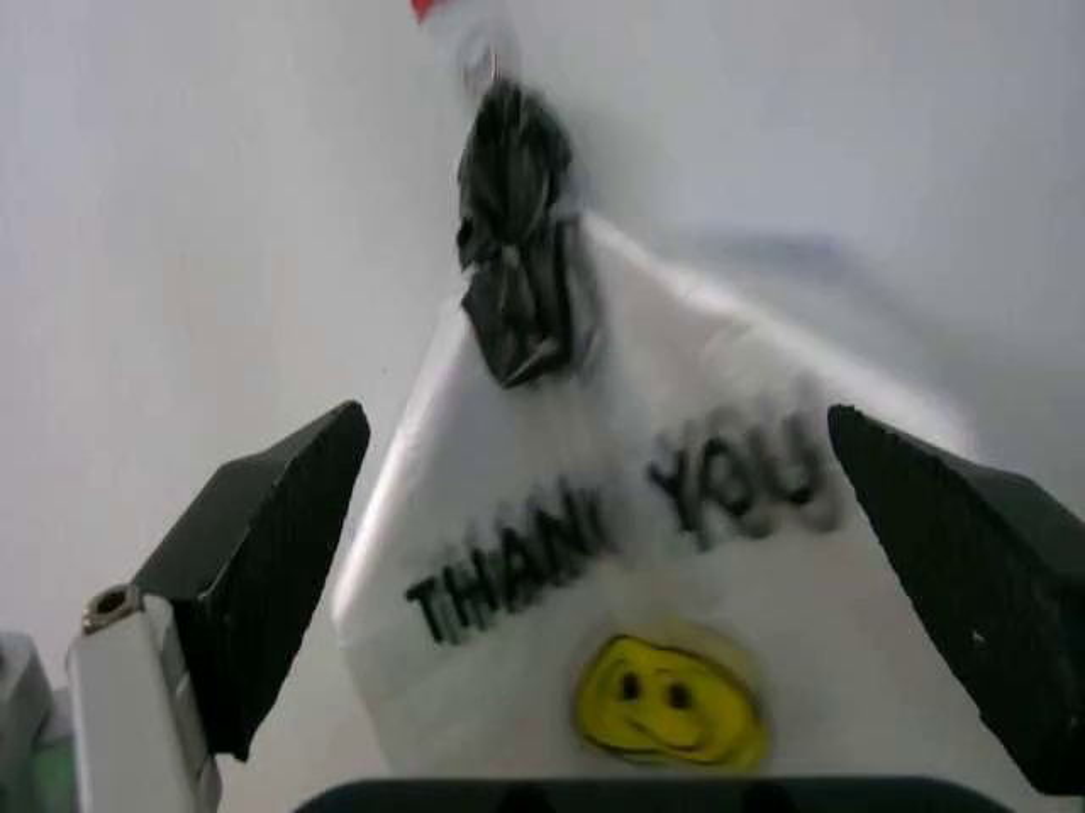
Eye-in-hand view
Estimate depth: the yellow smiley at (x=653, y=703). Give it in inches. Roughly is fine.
12 in
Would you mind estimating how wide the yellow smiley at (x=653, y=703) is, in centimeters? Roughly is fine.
6 cm
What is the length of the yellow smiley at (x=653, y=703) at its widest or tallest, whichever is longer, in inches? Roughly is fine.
4 in
